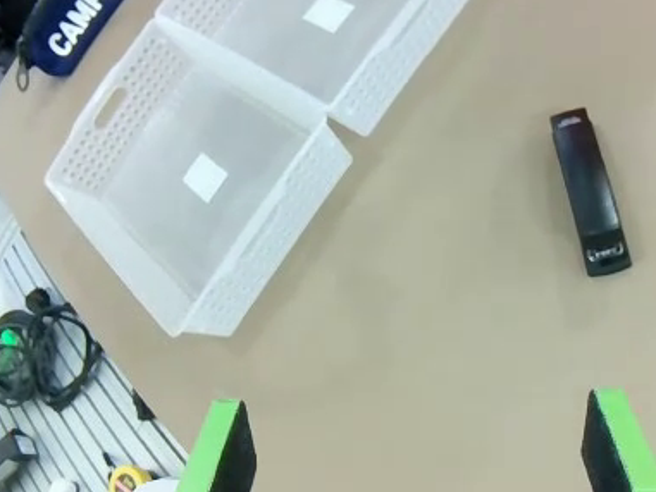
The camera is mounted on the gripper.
Which sits further from the lens, the surface at (138, 429) or the surface at (305, 200)?
Answer:
The surface at (138, 429).
Which sits further from the lens, the surface at (59, 11) or the surface at (166, 353)?
Answer:
The surface at (59, 11).
Which sits further from the lens, the surface at (50, 140) or the surface at (431, 157)?
Answer:
The surface at (50, 140).
What distance separates the surface at (565, 11) from the camera?
Answer:
Roughly 48.4 centimeters.
